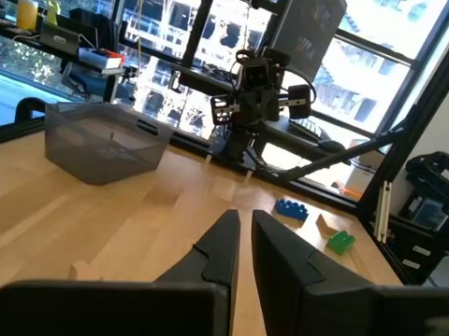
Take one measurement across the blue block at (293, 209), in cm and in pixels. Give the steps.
Actual size ≈ 7.6 cm
Opposite edges: (275, 204), (308, 214)
Size in pixels = √((308 − 275)² + (214 − 204)²) = 34 px
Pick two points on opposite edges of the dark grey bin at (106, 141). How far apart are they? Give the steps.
Actual size ≈ 20.9 cm
Opposite edges: (45, 144), (166, 144)
Size in pixels = 166 − 45 = 121 px
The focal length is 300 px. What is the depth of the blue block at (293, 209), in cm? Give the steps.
Distance from the camera = focal length × actual size / size in pixels = 300 × 7.6 / 34 = 67.1 cm
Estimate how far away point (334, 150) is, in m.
1.137
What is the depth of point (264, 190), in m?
0.731
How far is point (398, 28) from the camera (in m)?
3.231
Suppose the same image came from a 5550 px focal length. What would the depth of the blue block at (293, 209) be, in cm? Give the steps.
Distance from the camera = focal length × actual size / size in pixels = 5550 × 7.6 / 34 = 1240.6 cm
